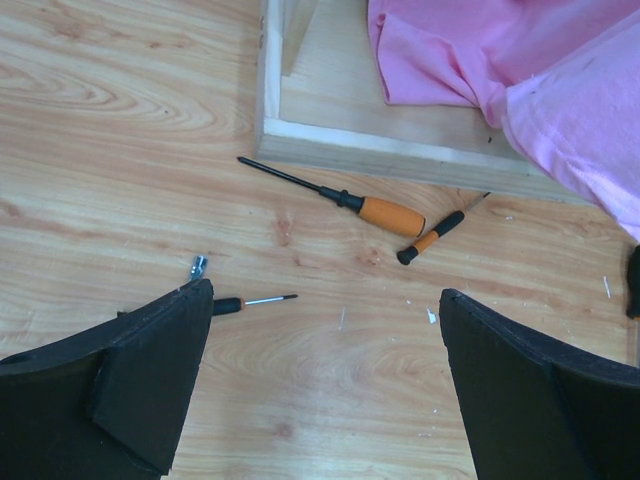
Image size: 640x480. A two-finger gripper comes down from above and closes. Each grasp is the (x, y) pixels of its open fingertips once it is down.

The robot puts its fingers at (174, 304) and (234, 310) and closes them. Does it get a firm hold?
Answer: No

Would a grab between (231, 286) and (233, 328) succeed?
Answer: Yes

